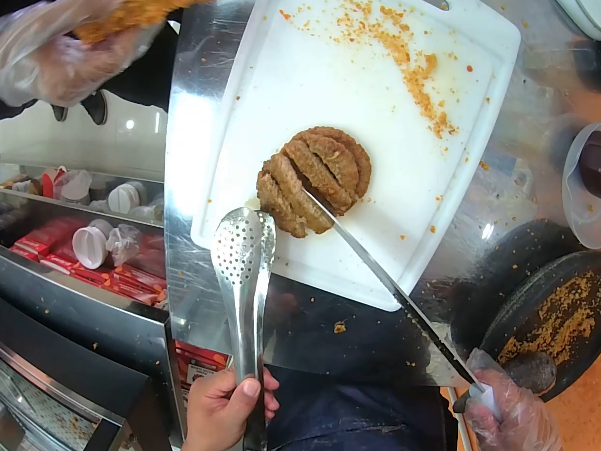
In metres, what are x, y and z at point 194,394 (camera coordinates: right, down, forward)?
(-0.110, 0.175, 0.260)

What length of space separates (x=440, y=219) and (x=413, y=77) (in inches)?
5.48

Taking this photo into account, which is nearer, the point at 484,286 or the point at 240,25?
the point at 240,25

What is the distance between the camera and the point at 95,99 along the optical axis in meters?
1.009

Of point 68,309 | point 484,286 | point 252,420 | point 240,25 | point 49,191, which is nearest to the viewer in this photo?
point 240,25

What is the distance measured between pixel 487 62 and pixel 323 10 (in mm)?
159

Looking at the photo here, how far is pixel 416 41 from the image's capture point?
21.2 centimetres

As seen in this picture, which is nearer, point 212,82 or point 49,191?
point 212,82

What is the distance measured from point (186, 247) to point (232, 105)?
169 mm

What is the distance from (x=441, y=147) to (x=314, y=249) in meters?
0.160

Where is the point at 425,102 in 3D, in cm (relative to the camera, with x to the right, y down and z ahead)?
(11.1, -11.1, 23.2)

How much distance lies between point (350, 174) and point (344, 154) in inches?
0.67

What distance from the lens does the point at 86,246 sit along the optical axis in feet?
2.357

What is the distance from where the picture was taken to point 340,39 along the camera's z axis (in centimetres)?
21.9

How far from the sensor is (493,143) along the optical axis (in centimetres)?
24.8

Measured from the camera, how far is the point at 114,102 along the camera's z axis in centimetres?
104.1

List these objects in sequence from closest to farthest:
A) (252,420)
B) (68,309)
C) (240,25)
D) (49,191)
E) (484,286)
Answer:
(240,25) < (252,420) < (484,286) < (68,309) < (49,191)

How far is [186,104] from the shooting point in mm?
264

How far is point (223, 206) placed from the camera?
0.289 m

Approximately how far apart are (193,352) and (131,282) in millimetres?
324

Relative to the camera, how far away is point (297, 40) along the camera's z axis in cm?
22.3

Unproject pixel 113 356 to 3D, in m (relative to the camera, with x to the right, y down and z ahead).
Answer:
(-0.341, 0.235, 0.424)

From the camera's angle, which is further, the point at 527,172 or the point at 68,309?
the point at 68,309
